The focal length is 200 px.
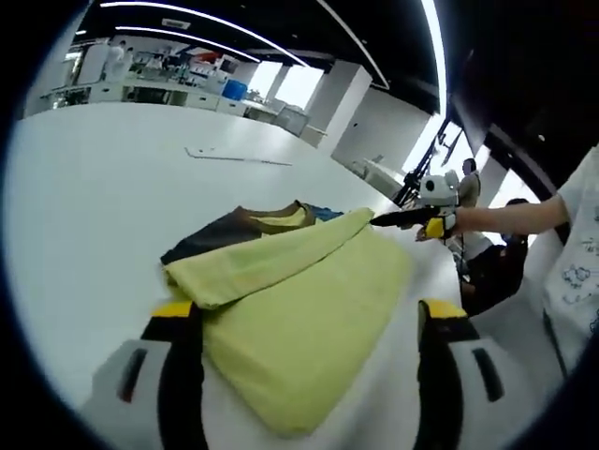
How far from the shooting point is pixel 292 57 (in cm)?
455.8

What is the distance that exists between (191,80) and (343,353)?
20.850 feet

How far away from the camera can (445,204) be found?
1.069 ft

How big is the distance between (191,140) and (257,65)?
796.5 centimetres

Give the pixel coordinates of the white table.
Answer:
(112, 206)

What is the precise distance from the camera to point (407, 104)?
159.44 inches

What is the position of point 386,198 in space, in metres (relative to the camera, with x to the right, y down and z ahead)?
(0.335, -0.091, 0.797)

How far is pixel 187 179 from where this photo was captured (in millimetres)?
254

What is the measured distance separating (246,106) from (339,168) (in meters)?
2.02

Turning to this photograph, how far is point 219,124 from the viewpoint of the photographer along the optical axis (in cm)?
60.7

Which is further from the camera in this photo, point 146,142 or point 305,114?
point 305,114

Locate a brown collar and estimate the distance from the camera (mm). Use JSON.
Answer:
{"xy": [271, 217], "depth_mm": 266}

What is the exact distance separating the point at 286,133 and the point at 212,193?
2.956 ft

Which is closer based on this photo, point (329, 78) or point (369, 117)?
point (329, 78)

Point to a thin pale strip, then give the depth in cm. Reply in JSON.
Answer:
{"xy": [234, 156], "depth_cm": 40.8}

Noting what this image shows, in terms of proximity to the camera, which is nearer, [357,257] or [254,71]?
[357,257]

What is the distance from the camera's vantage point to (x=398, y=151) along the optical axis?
174.63 inches

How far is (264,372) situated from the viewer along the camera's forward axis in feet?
0.34

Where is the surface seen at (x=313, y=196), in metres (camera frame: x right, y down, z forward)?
(0.011, -0.049, 0.419)

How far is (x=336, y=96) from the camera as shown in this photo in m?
3.85

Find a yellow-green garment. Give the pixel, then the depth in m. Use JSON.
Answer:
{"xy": [309, 347], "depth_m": 0.137}
